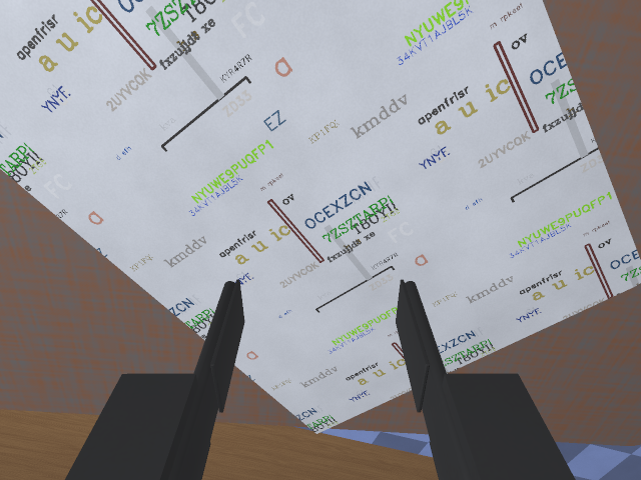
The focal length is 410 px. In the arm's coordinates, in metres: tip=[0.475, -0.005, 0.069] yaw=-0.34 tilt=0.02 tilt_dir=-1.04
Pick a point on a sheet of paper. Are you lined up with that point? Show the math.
Sheet of paper: pixel (297, 166)
Where the gripper would land: (316, 180)
Error right in the image ≈ -0.009 m
Error up in the image ≈ 0.006 m
Image right, in the arm's axes = (cos(yaw), sin(yaw)) = (cos(-0.34), sin(-0.34)) = (0.943, -0.333)
Image up, in the arm's axes = (-sin(yaw), cos(yaw)) = (0.333, 0.943)
Move = error right * image right + error up * image up = -0.009 * (0.943, -0.333) + 0.006 * (0.333, 0.943) = (-0.006, 0.009) m
New position = tip + move = (0.475, -0.005) + (-0.006, 0.009) = (0.469, 0.004) m
Length of the move = sqrt((-0.006)^2 + 0.009^2) = 0.011 m
Lined up (within 0.02 m)? 0.011 < 0.02, so yes
